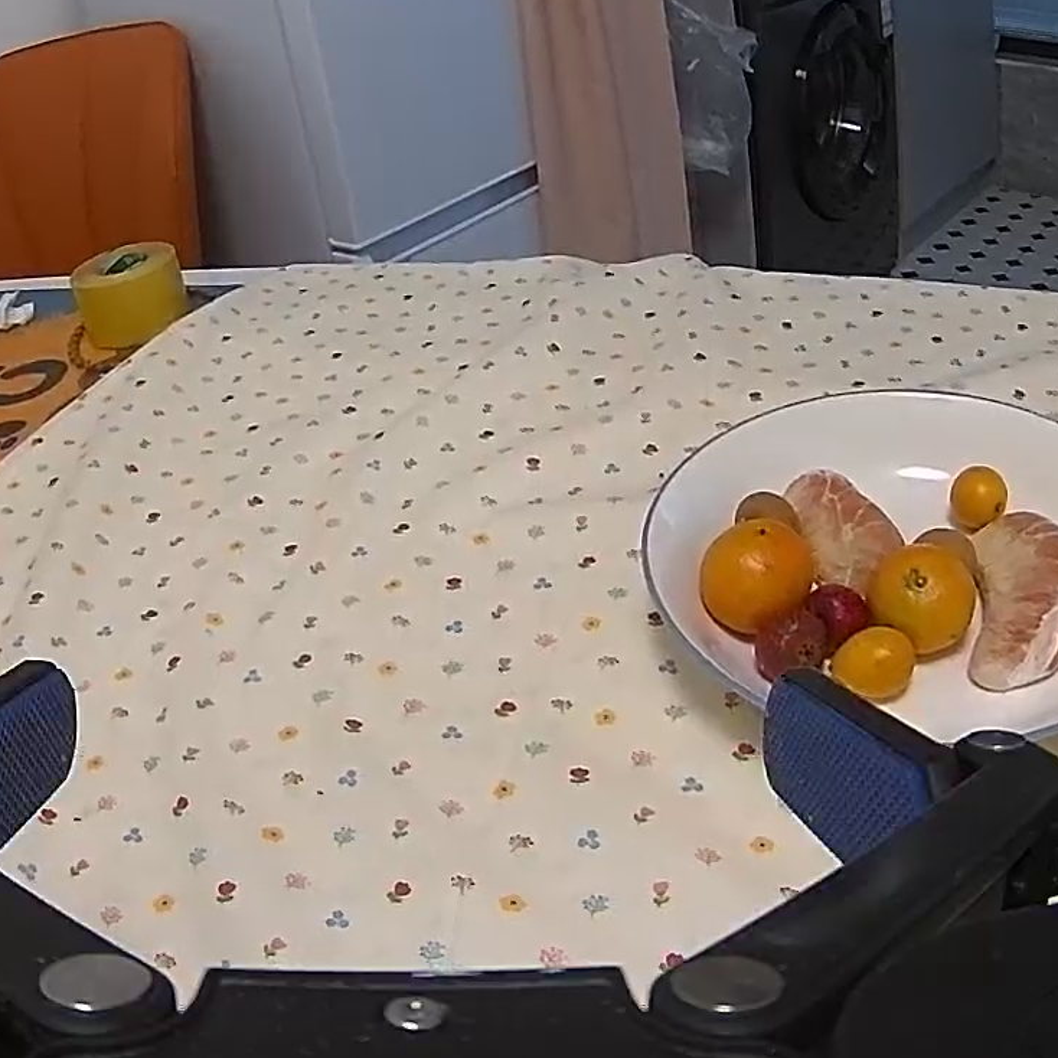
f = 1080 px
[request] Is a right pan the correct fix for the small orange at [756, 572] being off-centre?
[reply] yes
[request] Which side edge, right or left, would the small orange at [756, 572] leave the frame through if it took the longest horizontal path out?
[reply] left
